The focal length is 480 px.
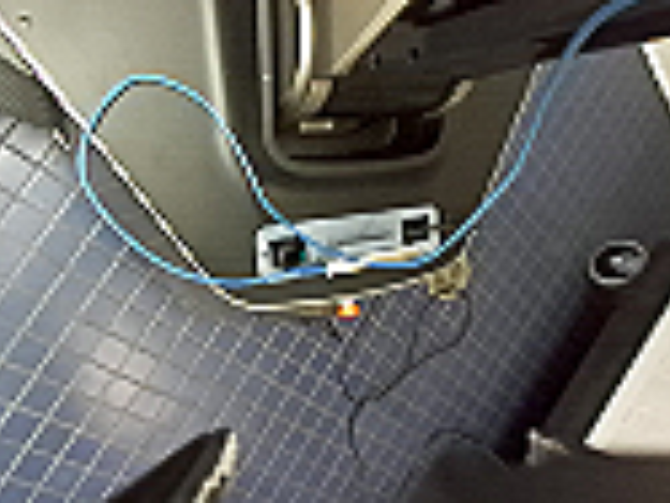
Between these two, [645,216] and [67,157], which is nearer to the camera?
[67,157]

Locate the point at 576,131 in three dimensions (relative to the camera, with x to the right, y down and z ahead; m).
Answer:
(0.571, -0.287, 1.210)

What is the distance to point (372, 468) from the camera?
103.2 centimetres

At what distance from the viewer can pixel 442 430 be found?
3.722 feet

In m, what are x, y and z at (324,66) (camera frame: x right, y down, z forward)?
(-0.009, -0.138, 0.364)

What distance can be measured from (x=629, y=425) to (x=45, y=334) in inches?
43.01

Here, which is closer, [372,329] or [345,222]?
[345,222]

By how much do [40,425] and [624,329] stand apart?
1167 mm

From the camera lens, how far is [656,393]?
1.02 m

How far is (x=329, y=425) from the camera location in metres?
0.95

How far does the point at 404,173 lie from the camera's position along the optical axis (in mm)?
510

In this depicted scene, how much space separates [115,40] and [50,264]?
38.7 cm

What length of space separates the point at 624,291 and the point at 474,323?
1.345 ft

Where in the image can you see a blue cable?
[93,120]

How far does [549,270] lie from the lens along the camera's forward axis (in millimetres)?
1250

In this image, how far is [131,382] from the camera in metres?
0.71

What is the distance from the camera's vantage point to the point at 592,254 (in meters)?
1.33

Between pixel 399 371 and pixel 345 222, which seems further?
pixel 399 371
